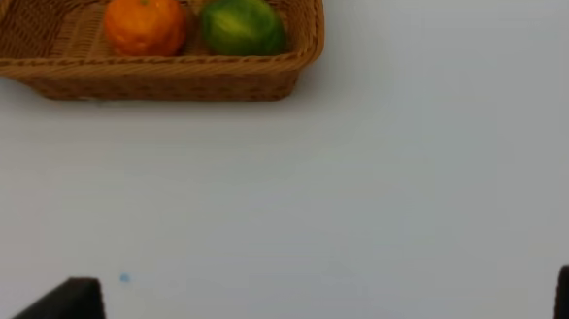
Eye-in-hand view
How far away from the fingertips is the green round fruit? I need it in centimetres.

42.2

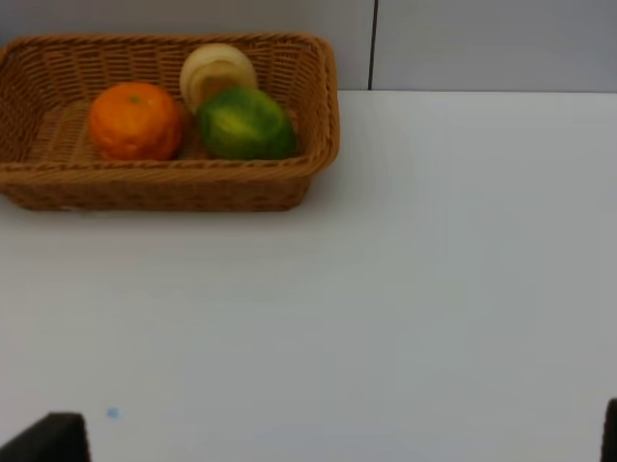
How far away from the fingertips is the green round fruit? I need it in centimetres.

42.2

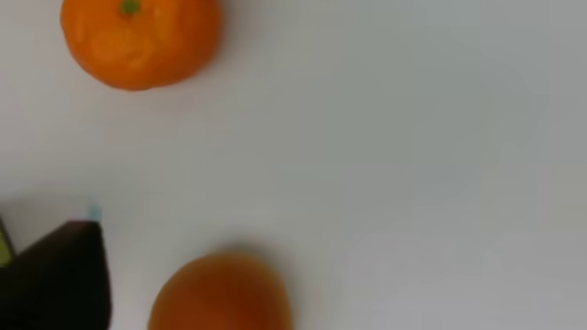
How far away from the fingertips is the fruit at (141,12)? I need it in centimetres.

21.9

